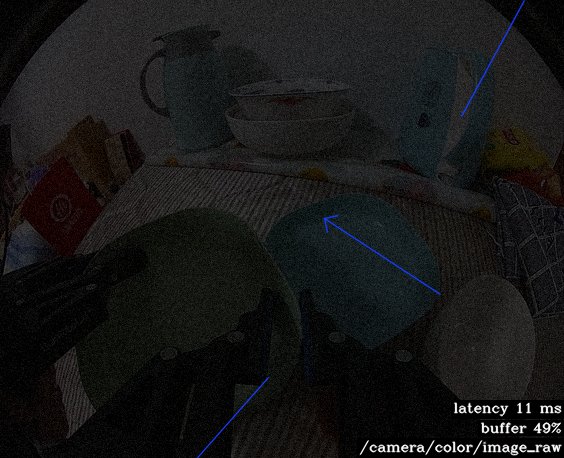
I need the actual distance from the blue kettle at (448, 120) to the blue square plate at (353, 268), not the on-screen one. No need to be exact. 225 mm
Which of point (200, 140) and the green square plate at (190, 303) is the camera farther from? point (200, 140)
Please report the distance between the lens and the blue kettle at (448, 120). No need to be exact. 183 mm
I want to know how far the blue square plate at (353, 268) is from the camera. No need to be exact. 194 mm
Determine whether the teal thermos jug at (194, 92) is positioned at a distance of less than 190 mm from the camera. no
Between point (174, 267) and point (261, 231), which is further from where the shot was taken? point (261, 231)
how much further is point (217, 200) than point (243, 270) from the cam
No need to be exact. 138 mm
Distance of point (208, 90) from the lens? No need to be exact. 280 mm
